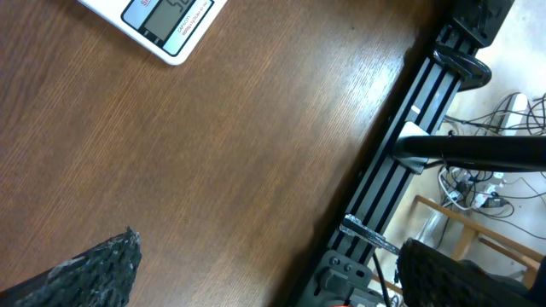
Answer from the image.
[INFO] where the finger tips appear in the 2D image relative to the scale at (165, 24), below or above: below
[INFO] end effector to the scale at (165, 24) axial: 21.1 cm
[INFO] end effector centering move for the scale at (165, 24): left: 9.9 cm, then up: 6.8 cm
